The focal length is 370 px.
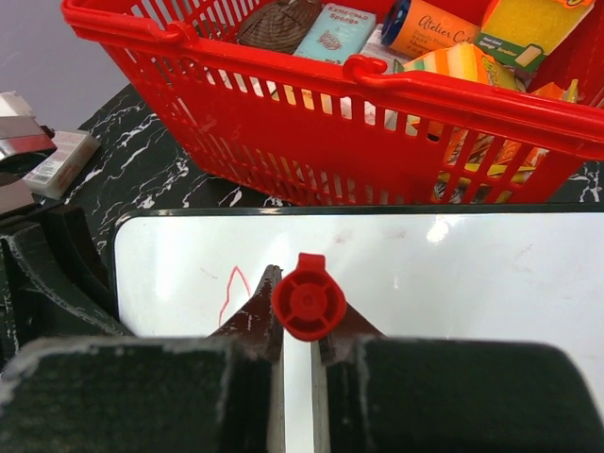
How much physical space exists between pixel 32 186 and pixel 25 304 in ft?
1.278

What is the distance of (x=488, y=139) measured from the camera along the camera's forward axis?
240mm

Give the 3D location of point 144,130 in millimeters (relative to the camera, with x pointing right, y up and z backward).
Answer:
(-259, 161, -591)

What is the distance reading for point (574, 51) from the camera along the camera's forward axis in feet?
1.147

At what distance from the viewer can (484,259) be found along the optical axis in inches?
8.11

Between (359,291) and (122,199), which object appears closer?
(359,291)

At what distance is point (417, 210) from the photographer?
0.702 ft

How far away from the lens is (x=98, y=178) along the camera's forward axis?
547mm

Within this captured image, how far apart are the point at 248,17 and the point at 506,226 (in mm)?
450

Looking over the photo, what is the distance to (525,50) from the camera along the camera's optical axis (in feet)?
1.220

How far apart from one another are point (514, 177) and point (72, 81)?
2.202 feet

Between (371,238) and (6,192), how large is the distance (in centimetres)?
22.4

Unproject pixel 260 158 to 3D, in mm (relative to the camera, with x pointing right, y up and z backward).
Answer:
(-48, 77, -394)

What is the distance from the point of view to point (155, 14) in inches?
15.59

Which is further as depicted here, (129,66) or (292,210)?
(129,66)

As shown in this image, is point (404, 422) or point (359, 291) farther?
point (359, 291)

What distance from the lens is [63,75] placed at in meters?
0.591
